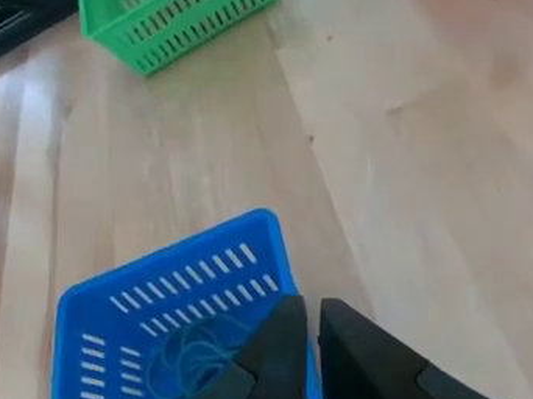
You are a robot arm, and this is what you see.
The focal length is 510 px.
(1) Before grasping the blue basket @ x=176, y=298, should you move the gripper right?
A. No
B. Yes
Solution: A. No
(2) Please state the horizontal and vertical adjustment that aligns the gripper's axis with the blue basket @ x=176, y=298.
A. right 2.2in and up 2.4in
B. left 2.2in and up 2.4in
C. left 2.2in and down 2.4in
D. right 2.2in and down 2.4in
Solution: C. left 2.2in and down 2.4in
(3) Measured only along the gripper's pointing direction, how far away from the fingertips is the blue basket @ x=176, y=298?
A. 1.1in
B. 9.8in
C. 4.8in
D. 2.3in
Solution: C. 4.8in
